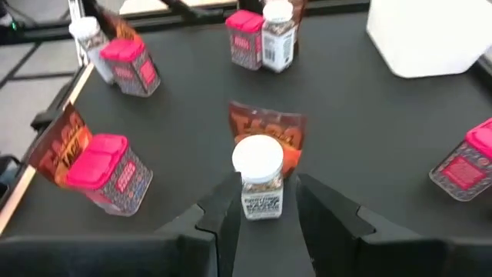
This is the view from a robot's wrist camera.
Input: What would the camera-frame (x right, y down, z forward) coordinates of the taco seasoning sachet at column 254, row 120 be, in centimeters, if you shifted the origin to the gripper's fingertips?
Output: (-0.4, -3.7, 13.3)
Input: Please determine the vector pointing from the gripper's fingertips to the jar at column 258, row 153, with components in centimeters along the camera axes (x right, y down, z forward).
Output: (0.0, -0.6, 11.4)
